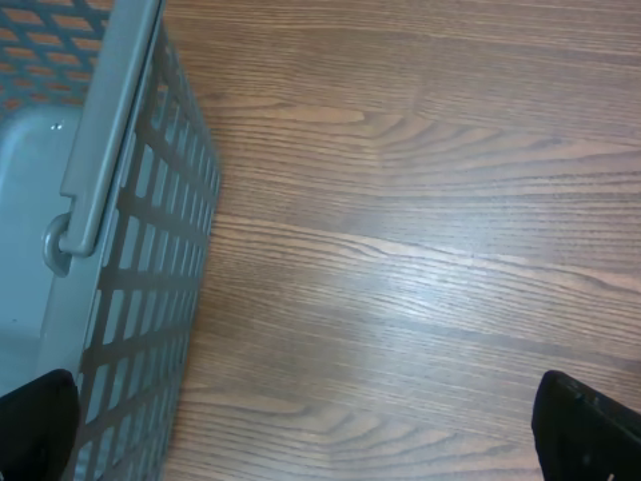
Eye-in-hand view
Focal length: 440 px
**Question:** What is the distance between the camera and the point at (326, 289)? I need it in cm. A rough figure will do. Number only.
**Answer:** 41

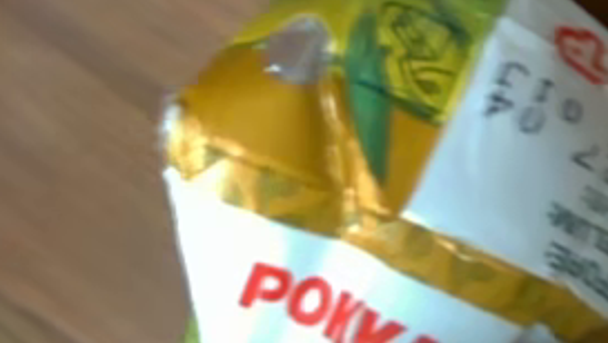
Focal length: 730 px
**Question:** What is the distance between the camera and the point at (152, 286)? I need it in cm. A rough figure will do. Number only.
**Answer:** 18

